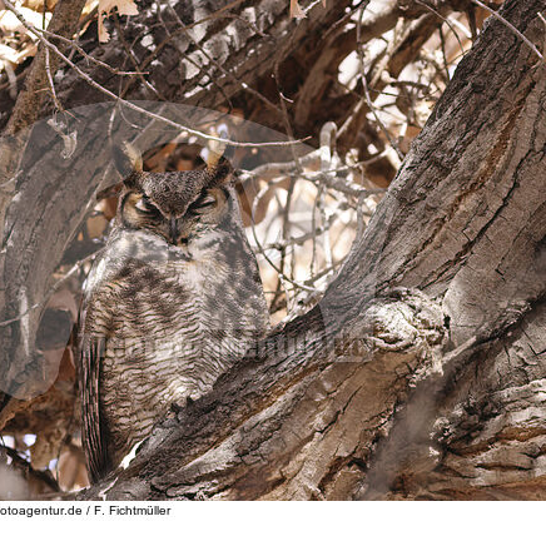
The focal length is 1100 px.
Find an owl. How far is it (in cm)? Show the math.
Location: (163, 304)
Edges: (93, 482), (218, 152)
Apparent size = √((218 - 93)² + (482 - 152)²) = 353 px
True size ≈ 43.8 cm
Depth = focal length × true size / apparent size = 1100 × 43.8 / 353 = 136.5 cm
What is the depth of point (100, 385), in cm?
137.4
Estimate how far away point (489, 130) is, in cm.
104.2
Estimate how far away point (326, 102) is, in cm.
173.1
